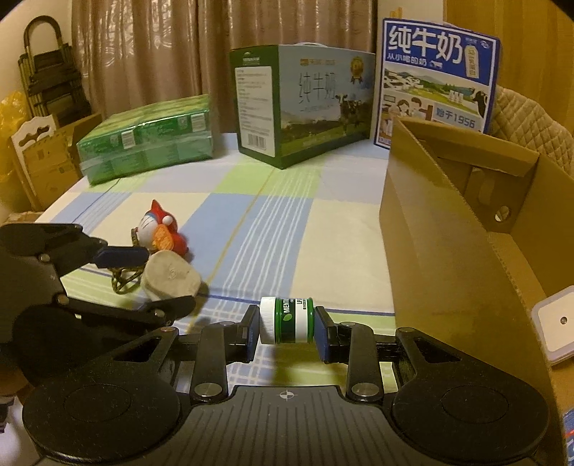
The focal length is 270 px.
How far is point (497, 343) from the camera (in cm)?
6.4
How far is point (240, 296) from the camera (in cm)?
23.0
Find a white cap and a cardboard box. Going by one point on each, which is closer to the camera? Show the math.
White cap: at (268, 303), depth: about 14.3 cm
Cardboard box: at (304, 101), depth: about 37.6 cm
Depths: 14.3 < 37.6
Answer: white cap
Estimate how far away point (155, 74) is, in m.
1.16
